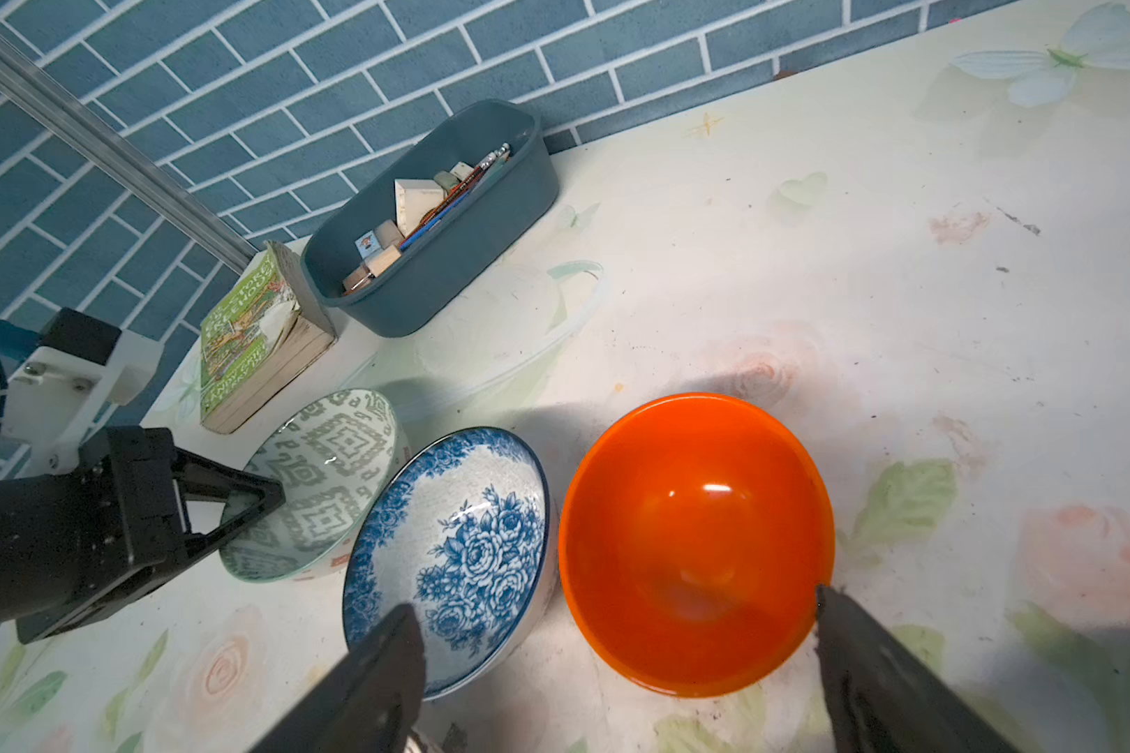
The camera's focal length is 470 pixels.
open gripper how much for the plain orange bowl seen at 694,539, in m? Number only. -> 0.110
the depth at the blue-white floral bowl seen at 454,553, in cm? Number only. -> 27.3
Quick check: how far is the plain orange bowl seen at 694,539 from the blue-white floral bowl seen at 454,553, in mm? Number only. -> 140
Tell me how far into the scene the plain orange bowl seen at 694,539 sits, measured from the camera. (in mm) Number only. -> 229
